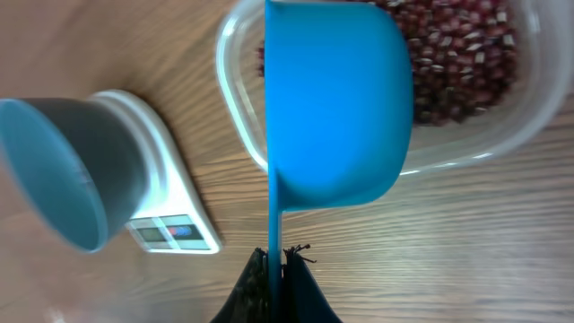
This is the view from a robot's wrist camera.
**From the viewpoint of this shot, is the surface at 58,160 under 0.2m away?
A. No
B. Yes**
A

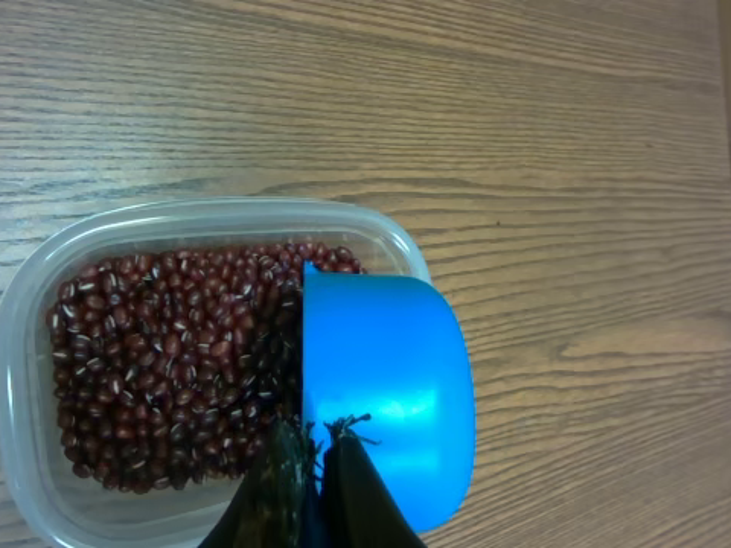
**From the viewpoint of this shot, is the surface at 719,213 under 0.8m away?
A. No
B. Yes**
B

